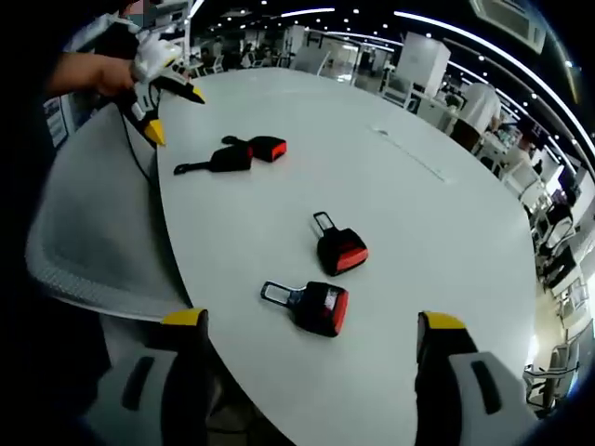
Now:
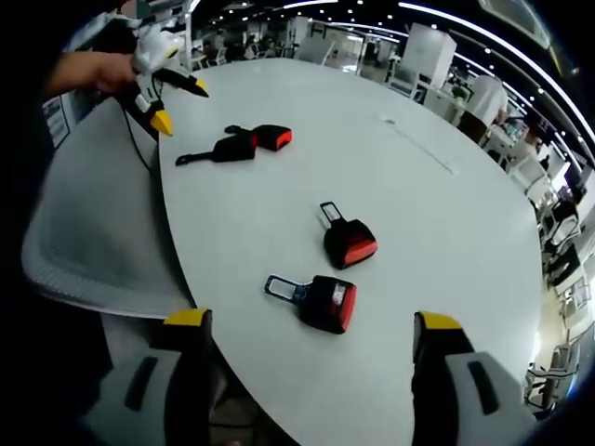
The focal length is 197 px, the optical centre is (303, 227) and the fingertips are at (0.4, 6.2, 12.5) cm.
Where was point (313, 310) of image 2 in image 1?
[307, 314]
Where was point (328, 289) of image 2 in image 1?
[321, 294]
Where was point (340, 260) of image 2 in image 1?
[333, 267]
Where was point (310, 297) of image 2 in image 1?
[303, 302]
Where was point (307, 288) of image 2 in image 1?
[301, 293]
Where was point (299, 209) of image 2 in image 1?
[293, 219]
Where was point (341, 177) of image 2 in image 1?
[334, 187]
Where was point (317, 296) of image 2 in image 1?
[310, 301]
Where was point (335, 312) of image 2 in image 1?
[328, 316]
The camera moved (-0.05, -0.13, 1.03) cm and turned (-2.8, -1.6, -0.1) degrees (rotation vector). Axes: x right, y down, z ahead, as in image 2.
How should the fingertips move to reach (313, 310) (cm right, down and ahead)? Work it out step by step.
In image 1: (307, 314)
Lens distortion: small
Without the rotation = (307, 314) rotated by (2.8, 1.6, 0.1) degrees = (312, 303)
Parallax in y = 303 − 310 = -7 px, too small to triangulate
Depth by eye ≈ 16.8 cm
Right of the camera ≈ 0.9 cm
Down from the camera ≈ 7.6 cm
Offset = (right, down, depth) − fingertips = (0.9, 7.6, 16.8) − (0.4, 6.2, 12.5) = (0.5, 1.4, 4.3) cm
Between the fingers? no
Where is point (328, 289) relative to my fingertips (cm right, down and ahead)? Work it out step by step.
In image 1: (321, 294)
Lens distortion: small
Without the rotation = (321, 294) rotated by (2.8, 1.6, 0.1) degrees = (326, 284)
Parallax in y = 284 − 289 = -5 px, too small to triangulate
Depth by eye ≈ 17.4 cm
Right of the camera ≈ 2.3 cm
Down from the camera ≈ 5.7 cm
Offset = (right, down, depth) − fingertips = (2.3, 5.7, 17.4) − (0.4, 6.2, 12.5) = (1.9, -0.5, 4.9) cm
Between the fingers? no
